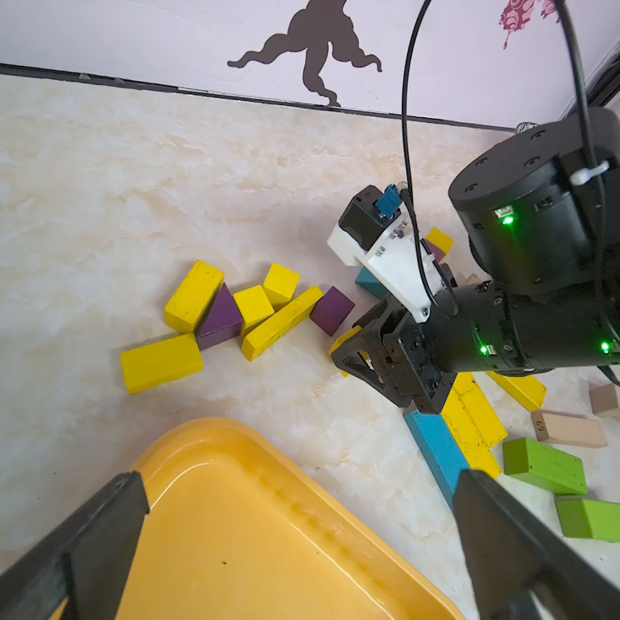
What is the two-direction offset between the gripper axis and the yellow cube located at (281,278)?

0.6 inches to the left; 2.0 inches down.

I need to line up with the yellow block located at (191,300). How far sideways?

3.6 inches to the left.

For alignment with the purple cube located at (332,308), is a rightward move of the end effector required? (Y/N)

Y.

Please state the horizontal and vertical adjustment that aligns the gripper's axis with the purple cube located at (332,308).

1.4 inches to the right; 3.0 inches down.

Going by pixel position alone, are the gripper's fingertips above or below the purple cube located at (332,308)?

Below.

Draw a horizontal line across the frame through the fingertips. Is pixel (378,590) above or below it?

Below.

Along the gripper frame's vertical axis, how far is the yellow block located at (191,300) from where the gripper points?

2.0 inches down.

